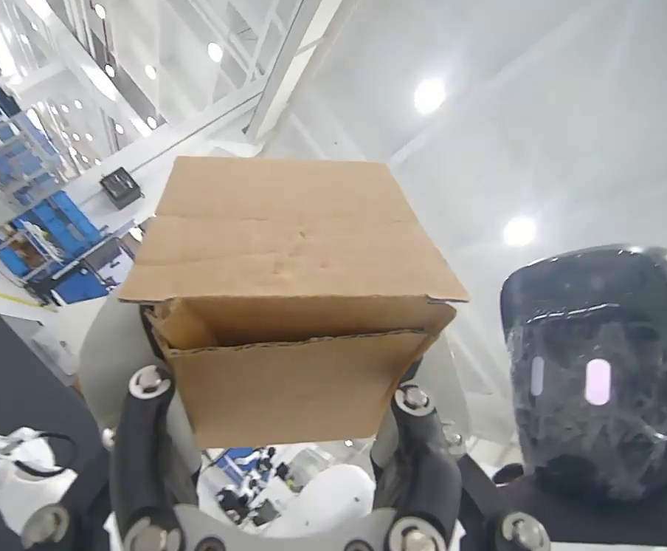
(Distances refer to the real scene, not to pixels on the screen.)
line length the spot at pixel (411, 55) to the spot at pixel (468, 120)	4 feet
camera-to-spot at pixel (499, 267) distance	23 feet
depth reading for the spot at pixel (580, 198)	18 feet
depth excess of the spot at pixel (468, 120) over the spot at pixel (607, 309)	18 feet
